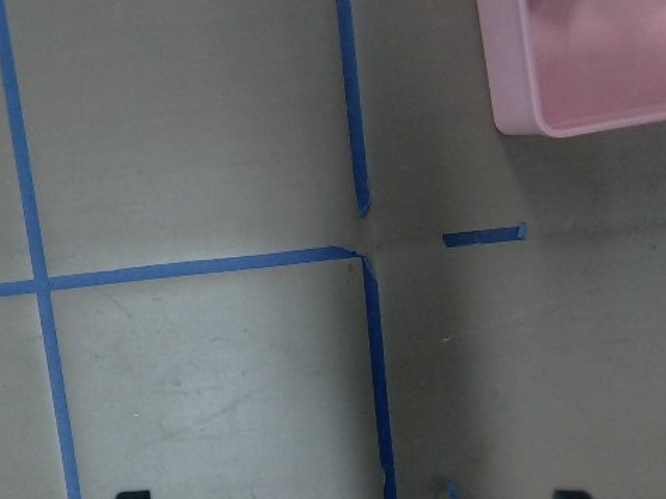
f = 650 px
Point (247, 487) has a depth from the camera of 0.494 metres.
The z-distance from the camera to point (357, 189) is 0.477 metres.
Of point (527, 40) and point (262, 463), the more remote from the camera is point (262, 463).
